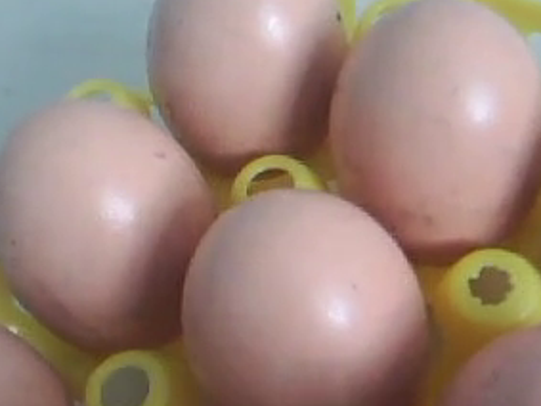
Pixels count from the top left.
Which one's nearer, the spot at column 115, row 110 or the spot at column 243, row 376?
spot at column 243, row 376

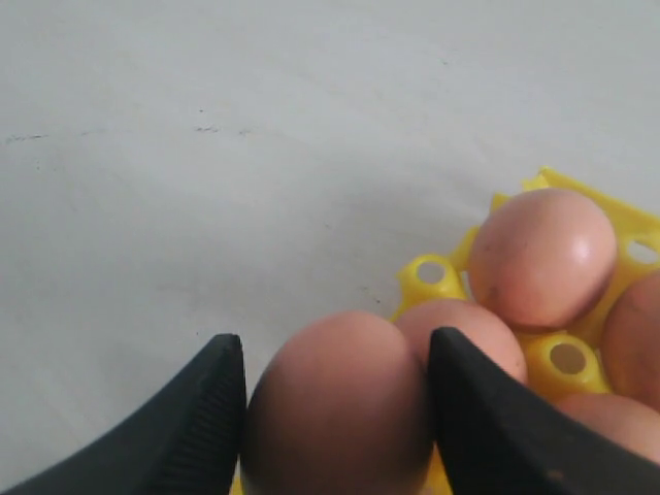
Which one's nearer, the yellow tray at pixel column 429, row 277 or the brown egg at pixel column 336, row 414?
brown egg

